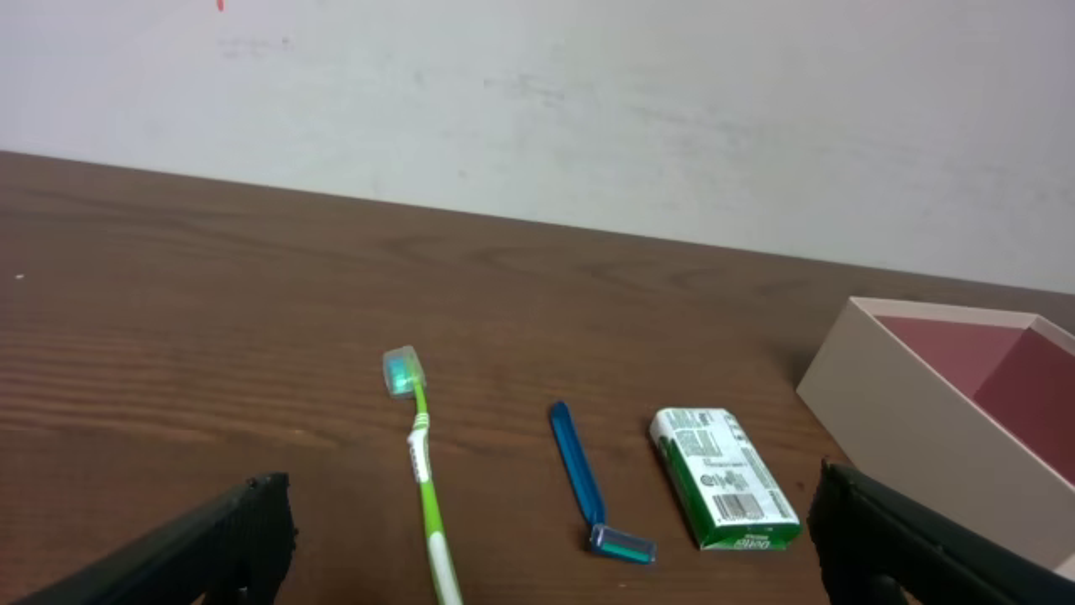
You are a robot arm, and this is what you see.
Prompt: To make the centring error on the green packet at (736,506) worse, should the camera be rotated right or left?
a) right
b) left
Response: b) left

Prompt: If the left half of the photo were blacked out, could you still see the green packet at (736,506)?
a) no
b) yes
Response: b) yes

